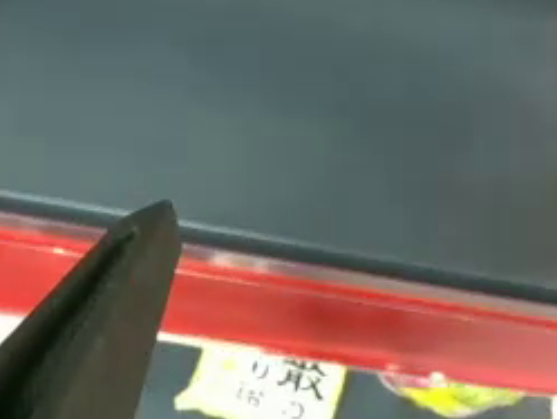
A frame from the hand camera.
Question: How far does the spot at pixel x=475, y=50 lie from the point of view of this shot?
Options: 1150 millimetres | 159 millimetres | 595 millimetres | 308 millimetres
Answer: 308 millimetres

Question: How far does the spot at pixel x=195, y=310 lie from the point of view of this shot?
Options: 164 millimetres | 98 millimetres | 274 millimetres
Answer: 274 millimetres

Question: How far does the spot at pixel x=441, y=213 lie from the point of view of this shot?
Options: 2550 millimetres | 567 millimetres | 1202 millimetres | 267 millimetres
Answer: 267 millimetres

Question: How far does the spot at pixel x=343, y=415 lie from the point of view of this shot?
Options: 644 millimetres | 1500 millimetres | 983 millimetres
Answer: 644 millimetres

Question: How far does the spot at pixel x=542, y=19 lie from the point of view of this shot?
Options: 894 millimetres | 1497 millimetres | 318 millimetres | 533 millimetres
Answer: 318 millimetres

